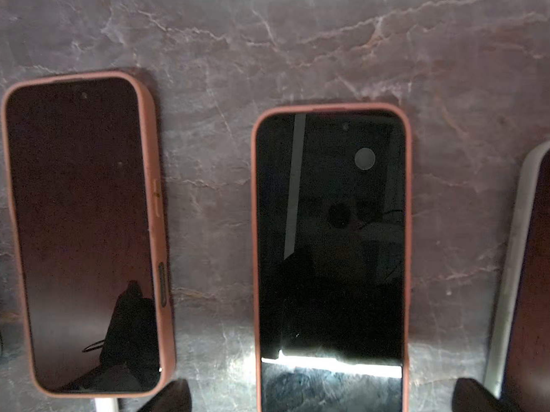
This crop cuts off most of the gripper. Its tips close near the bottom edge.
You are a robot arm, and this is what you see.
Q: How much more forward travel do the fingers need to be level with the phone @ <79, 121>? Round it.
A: approximately 3 in
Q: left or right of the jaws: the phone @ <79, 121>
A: left
